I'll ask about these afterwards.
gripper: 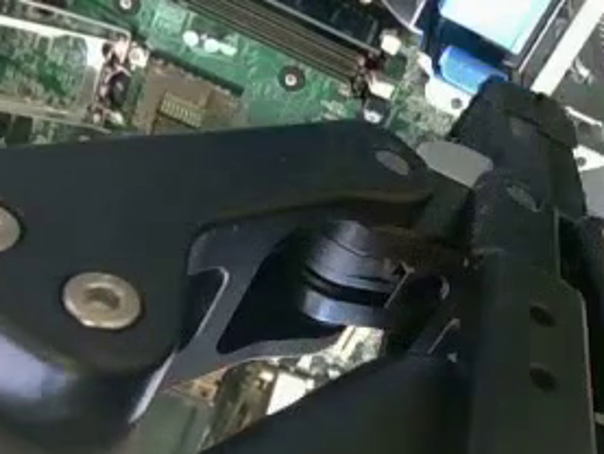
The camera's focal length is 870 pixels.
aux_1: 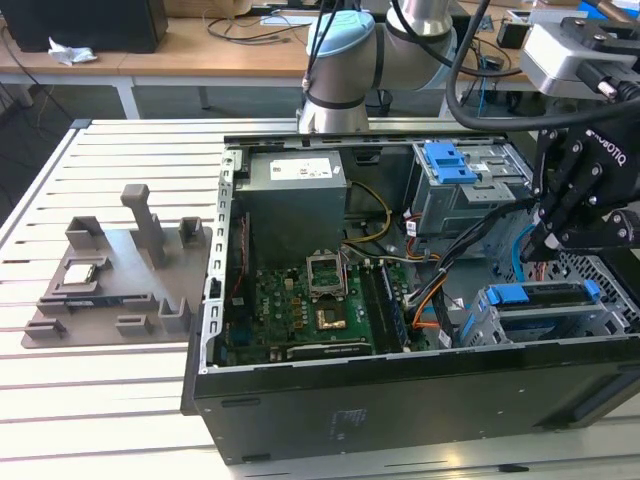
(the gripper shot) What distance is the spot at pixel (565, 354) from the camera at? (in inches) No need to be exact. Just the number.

3

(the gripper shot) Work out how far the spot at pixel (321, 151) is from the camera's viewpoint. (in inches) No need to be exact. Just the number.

4

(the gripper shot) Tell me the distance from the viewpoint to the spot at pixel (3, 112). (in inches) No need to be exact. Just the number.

16

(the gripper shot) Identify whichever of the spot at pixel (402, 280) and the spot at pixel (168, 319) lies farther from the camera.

spot at pixel (402, 280)

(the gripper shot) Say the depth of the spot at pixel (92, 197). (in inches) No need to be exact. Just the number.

4

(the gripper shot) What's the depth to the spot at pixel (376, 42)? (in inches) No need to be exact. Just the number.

14

